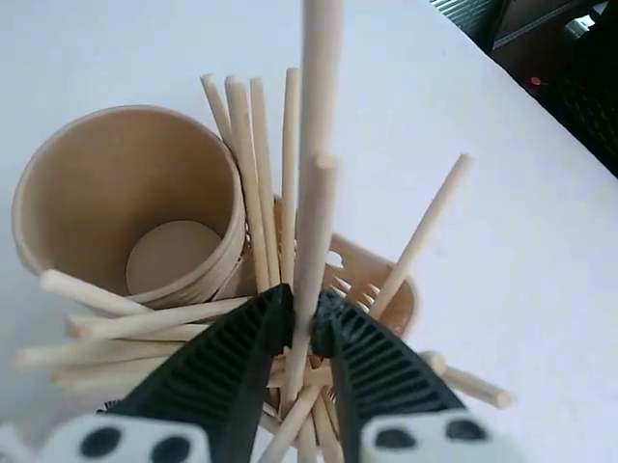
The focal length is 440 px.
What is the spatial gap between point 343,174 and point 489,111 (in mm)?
151

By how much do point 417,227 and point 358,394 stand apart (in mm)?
276

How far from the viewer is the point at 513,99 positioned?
1.318 ft

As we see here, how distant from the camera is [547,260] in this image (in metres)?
0.355

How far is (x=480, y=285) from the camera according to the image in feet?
1.127

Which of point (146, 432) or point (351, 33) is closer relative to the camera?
point (146, 432)

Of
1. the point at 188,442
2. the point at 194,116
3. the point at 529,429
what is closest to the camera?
the point at 188,442

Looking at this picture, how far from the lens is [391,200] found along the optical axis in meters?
0.361

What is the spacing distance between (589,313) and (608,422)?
0.080m

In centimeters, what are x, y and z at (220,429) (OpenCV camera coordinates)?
(-1.5, 3.7, 7.9)

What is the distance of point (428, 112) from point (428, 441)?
0.358 m

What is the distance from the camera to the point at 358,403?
0.085m

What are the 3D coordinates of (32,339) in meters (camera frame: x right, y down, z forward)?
(-0.185, 0.078, 0.300)

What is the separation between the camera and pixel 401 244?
0.349 meters

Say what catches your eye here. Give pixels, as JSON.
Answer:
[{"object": "basket", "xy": [381, 280]}]

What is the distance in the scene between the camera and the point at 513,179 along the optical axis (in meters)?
0.376

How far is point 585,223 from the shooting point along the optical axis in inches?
14.47

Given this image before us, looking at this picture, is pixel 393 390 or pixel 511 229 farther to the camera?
pixel 511 229
